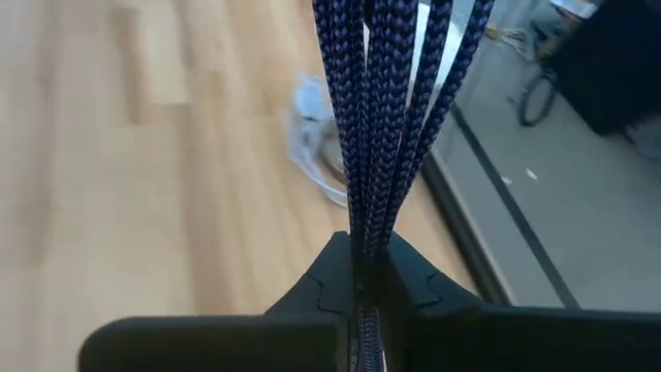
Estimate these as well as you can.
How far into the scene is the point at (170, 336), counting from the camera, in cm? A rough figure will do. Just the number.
3
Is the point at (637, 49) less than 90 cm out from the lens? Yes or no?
No
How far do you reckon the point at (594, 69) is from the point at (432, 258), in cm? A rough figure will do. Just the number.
228
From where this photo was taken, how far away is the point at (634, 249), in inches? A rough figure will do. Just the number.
62
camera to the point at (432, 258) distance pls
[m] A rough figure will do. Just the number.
0.36
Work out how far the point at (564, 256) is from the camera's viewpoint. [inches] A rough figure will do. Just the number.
58
